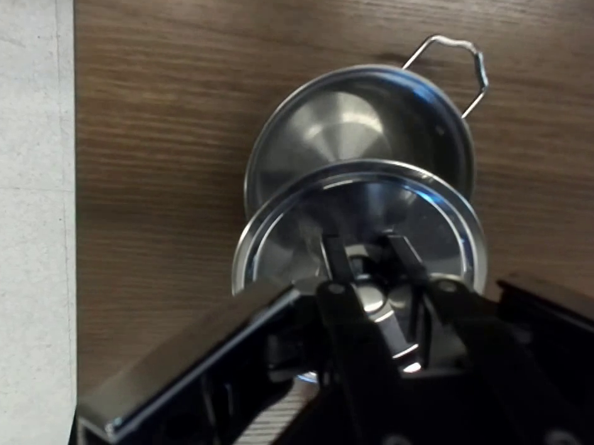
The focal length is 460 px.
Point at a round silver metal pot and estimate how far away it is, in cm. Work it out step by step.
Pixel: (369, 111)
Edge pixels: (260, 133), (466, 115)
Size in the image = √((466 - 260)² + (133 - 115)²) = 207 px
Physical size ≈ 9.0 cm
Distance from the camera = focal length · physical size / size in the image = 460 · 9.0 / 207 = 20.0 cm
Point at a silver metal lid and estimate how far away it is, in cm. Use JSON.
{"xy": [361, 199], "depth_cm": 16.8}
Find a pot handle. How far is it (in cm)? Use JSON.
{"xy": [436, 39], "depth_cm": 21.3}
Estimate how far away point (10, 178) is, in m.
0.86
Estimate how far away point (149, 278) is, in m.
0.22
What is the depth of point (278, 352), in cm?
10.4
